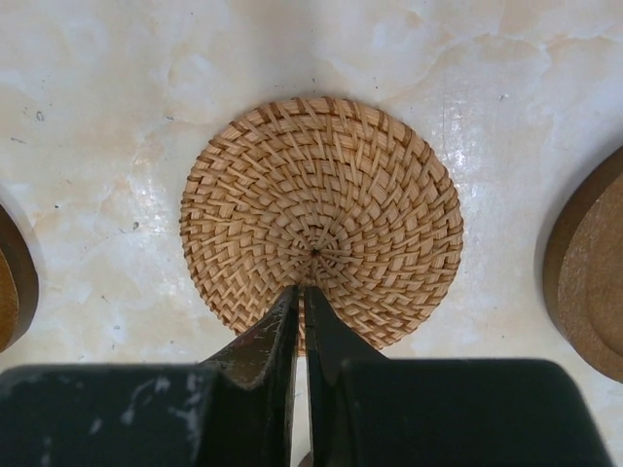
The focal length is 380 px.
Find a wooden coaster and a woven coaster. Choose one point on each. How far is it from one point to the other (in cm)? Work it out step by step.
Wooden coaster: at (582, 267), depth ~ 13.2 cm
Woven coaster: at (321, 192), depth ~ 13.6 cm
Difference across the image ~ 9.5 cm
Depth difference = 13.6 - 13.2 = 0.4 cm
Total distance = sqrt(difference across the image**2 + depth difference**2) = sqrt(9.5**2 + 0.4**2) = 9.5 cm
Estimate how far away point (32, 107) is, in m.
0.137
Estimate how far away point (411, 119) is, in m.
0.128
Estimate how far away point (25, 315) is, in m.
0.169
